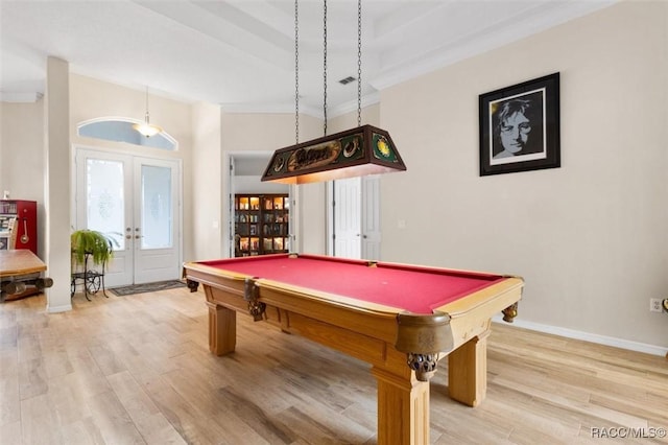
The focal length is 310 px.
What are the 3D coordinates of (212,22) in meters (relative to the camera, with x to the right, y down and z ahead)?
(-1.32, -2.17, 3.39)

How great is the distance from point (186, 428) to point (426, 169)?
3506 mm

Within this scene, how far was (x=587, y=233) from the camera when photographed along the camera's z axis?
2.89 meters

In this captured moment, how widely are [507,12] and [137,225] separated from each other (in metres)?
6.26

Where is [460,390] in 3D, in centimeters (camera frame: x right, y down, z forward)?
(81, 107, 200)

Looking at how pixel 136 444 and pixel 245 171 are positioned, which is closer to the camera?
pixel 136 444

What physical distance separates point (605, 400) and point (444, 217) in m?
2.22

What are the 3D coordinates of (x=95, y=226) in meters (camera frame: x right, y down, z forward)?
(-3.99, 0.06, 5.24)

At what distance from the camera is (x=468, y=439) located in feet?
5.46

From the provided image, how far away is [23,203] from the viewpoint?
15.5 ft

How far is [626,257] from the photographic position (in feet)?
8.91

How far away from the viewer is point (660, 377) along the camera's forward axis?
7.40ft

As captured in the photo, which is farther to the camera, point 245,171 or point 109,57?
point 245,171

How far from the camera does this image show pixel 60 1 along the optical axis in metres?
2.87

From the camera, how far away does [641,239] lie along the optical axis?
2.65 metres

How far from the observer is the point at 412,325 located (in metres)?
1.19

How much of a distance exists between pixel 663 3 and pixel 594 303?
256 centimetres

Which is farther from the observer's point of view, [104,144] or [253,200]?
[253,200]

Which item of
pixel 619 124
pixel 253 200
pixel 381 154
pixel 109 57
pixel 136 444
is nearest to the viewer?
pixel 136 444

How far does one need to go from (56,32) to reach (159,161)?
2719mm

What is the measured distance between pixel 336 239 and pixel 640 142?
4.20 meters

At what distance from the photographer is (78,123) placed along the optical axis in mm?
4945

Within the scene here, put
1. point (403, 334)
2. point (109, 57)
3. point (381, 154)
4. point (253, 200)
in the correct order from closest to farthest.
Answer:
1. point (403, 334)
2. point (381, 154)
3. point (109, 57)
4. point (253, 200)
